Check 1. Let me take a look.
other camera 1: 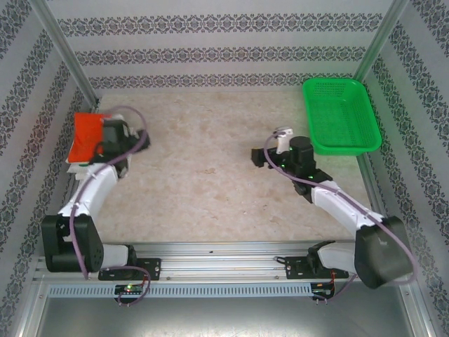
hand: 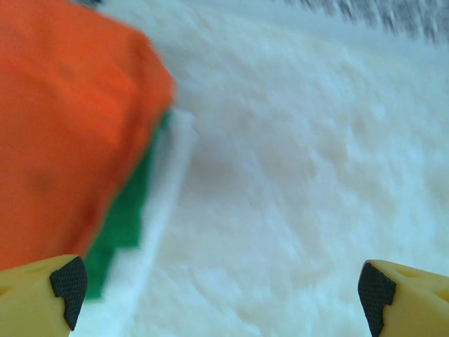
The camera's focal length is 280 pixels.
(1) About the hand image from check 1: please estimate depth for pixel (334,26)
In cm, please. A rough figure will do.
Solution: 40
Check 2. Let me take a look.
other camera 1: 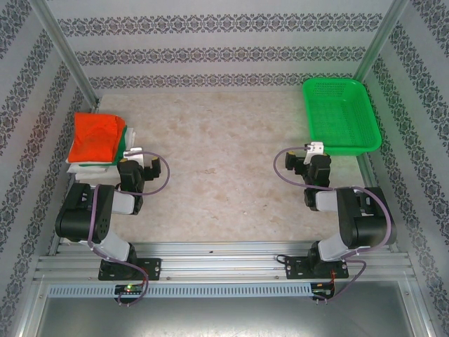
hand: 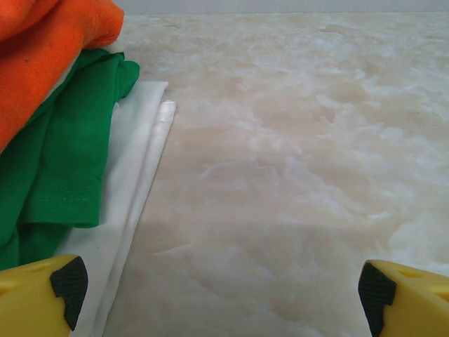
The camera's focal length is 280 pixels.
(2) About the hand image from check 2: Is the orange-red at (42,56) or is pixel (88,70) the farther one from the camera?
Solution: pixel (88,70)
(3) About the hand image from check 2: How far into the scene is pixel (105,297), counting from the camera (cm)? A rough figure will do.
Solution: 14
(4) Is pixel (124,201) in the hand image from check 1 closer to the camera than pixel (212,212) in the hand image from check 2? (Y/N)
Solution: N
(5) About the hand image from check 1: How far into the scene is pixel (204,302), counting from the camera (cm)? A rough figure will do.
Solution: 24
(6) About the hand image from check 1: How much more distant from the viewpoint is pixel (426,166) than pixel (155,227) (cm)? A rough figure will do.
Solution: 8
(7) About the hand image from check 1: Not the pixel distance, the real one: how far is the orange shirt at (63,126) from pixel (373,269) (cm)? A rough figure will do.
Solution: 17
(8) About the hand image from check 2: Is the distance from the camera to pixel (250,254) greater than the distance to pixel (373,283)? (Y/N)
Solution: Y
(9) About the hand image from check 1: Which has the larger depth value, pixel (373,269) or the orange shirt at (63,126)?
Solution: orange shirt at (63,126)
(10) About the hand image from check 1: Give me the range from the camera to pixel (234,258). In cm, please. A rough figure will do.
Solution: 26
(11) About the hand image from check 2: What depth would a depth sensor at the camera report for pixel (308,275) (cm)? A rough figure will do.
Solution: 15
